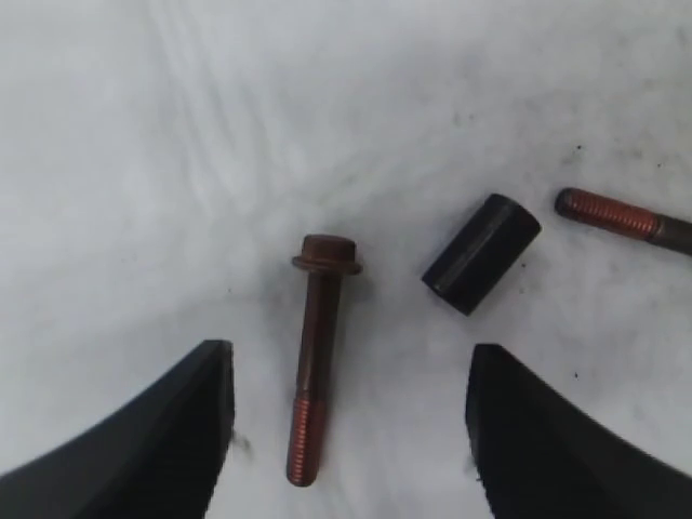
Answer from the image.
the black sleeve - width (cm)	1.7
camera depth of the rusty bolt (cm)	15.8
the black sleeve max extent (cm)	3.5
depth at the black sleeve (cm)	15.4
